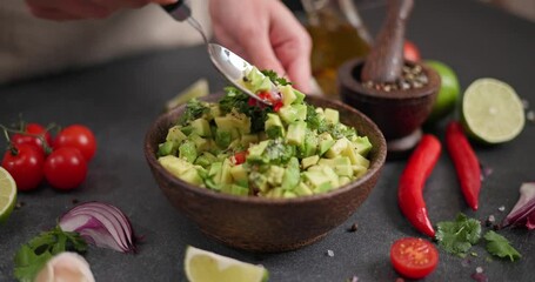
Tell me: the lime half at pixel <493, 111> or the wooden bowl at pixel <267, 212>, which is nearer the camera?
wooden bowl
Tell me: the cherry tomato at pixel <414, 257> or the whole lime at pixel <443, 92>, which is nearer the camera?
cherry tomato
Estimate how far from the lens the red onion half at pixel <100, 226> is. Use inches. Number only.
28.0
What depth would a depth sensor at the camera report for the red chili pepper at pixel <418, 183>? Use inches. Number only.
30.4
